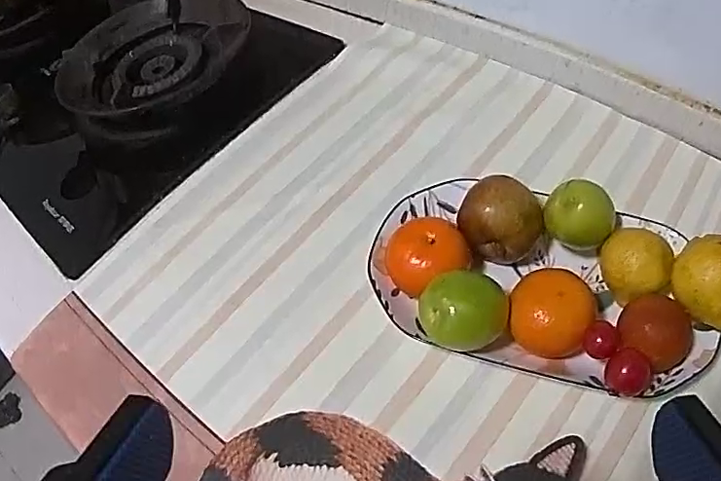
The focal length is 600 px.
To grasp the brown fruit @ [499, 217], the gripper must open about 6.3 cm.
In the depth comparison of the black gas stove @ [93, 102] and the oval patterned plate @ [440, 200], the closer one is the oval patterned plate.
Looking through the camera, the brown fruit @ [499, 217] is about 42.9 cm away.
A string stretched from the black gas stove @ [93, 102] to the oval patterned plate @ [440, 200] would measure 41.6 cm.
